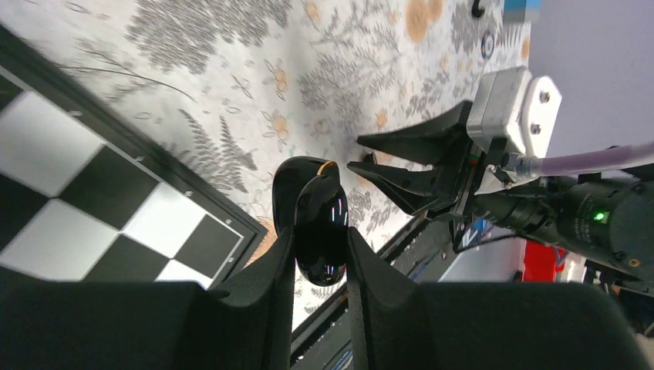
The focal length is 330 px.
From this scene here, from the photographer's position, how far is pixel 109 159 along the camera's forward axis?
17.2 centimetres

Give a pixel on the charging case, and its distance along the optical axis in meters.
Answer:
(320, 216), 0.131 meters

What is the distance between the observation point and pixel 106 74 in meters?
0.180

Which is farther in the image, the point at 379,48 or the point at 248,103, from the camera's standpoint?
the point at 379,48

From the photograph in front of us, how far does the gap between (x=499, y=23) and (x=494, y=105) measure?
434 millimetres

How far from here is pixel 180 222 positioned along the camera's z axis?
0.675ft

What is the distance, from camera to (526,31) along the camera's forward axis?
59.3 centimetres

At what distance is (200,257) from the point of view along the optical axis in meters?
0.220

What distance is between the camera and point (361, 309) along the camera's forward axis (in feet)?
0.294

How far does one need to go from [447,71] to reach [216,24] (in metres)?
0.318

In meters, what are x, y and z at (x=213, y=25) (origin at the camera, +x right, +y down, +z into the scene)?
(-0.075, -0.106, 0.214)

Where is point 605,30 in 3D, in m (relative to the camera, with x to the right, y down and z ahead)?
(0.493, -0.281, 0.584)

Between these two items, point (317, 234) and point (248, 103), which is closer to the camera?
point (317, 234)

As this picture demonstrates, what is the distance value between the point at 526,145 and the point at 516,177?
0.110 feet

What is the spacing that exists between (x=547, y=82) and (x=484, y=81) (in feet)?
0.100

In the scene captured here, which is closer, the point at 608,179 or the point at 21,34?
the point at 21,34

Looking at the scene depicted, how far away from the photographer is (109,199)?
17.6 centimetres

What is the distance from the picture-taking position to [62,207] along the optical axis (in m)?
0.162
